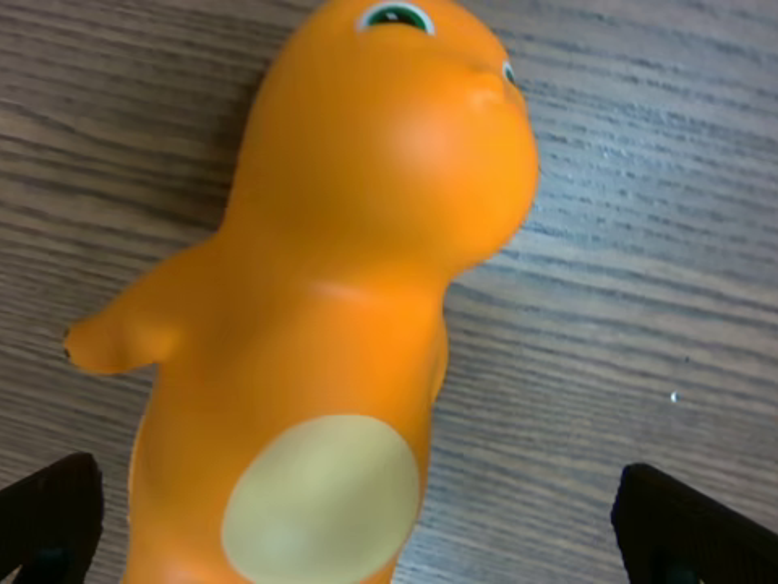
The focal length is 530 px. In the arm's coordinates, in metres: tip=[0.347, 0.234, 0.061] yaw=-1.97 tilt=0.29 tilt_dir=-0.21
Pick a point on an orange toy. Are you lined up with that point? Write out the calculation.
Orange toy: pixel (286, 317)
Spot straight below the gripper: (356, 480)
Gap right in the image ≈ -0.014 m
Gap up in the image ≈ 0.028 m
Image right, in the arm's axes = (cos(yaw), sin(yaw)) = (cos(-1.97), sin(-1.97)) = (-0.389, -0.921)
Image up, in the arm's axes = (-sin(yaw), cos(yaw)) = (0.921, -0.389)
Move = gap right * image right + gap up * image up = -0.014 * (-0.389, -0.921) + 0.028 * (0.921, -0.389) = (0.031, 0.002) m
New position = tip + move = (0.347, 0.234) + (0.031, 0.002) = (0.378, 0.236) m
Length of the move = sqrt(0.031^2 + 0.002^2) = 0.031 m
Lined up (within 0.02 m)? 0.031 >= 0.02, so no
